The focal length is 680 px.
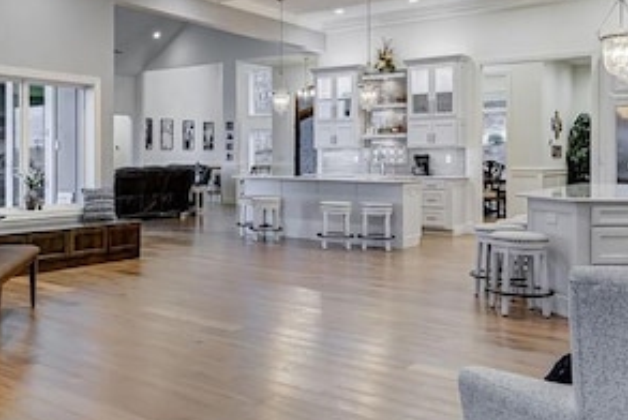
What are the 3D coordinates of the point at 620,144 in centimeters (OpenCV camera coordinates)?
(395, -91, 989)

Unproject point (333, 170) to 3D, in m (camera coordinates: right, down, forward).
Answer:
(0.29, -0.73, 12.47)

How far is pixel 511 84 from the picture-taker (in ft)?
37.8

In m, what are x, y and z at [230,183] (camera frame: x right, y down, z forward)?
(-1.96, -0.63, 15.59)

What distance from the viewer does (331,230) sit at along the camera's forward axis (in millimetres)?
9466

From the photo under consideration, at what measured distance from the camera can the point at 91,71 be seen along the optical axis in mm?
7748

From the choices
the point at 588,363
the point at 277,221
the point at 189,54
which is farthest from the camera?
the point at 189,54

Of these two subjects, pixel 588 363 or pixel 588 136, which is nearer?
pixel 588 363

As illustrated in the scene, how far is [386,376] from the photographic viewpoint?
3.89 meters

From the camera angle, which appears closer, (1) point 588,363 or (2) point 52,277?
(1) point 588,363

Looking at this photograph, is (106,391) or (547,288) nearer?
(106,391)

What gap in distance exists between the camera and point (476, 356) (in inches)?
172

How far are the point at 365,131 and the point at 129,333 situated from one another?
8113 millimetres

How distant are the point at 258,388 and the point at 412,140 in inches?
326

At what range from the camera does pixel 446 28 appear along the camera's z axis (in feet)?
37.6

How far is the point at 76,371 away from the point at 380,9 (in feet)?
30.4

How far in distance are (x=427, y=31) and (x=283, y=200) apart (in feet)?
13.2

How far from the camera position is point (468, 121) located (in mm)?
11070

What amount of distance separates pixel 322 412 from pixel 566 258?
3.10m

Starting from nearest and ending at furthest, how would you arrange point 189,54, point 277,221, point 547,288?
point 547,288 < point 277,221 < point 189,54

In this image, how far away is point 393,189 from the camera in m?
9.29

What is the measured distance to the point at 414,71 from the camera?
1130 cm

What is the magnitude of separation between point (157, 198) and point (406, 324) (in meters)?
8.29
